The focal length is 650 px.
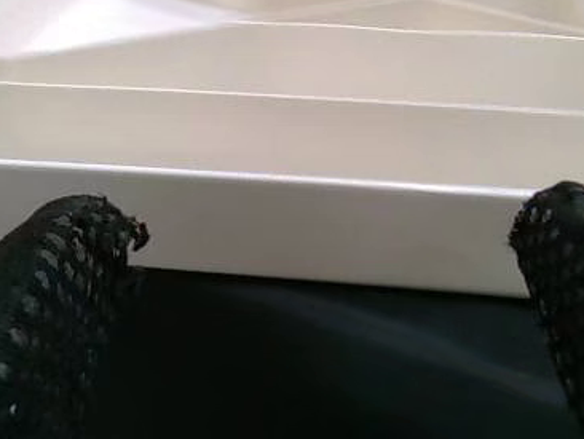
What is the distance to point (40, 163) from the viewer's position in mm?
150

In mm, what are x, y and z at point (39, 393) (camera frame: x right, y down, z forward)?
(-27, 19, 68)

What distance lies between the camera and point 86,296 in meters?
0.084

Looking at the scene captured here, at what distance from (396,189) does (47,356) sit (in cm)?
9.3

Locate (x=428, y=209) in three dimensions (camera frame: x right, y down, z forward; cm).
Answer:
(3.0, -0.2, 14.5)

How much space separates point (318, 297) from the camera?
0.159 metres

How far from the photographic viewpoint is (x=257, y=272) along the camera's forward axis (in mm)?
160

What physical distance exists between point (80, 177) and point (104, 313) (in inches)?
2.69

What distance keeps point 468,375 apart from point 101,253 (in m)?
0.086

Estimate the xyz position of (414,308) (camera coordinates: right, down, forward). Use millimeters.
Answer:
(29, 21, 156)

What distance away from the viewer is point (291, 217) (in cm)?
15.1

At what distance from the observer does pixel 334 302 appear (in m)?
0.158

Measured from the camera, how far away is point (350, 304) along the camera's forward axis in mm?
157

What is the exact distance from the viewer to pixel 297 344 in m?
0.155

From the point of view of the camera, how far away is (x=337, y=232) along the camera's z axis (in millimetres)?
152
